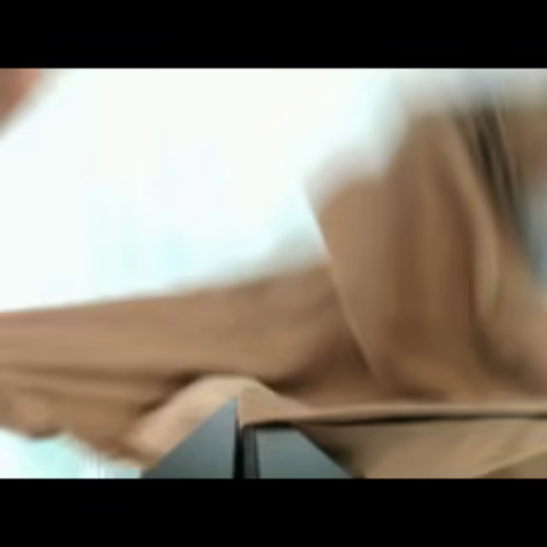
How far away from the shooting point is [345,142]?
0.408 metres

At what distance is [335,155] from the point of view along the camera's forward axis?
0.415 metres

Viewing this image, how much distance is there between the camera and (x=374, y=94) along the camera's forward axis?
38.9cm

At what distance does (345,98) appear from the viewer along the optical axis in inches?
16.10

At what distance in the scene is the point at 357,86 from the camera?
401 mm

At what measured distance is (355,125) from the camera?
40.1cm

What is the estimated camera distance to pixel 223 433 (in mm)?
159

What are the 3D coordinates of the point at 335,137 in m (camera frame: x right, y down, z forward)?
(0.073, -0.123, 0.415)

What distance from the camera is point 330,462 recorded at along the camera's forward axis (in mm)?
139

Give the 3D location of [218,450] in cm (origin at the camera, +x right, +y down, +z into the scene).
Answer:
(-0.5, 3.8, 14.7)

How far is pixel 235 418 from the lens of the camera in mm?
173
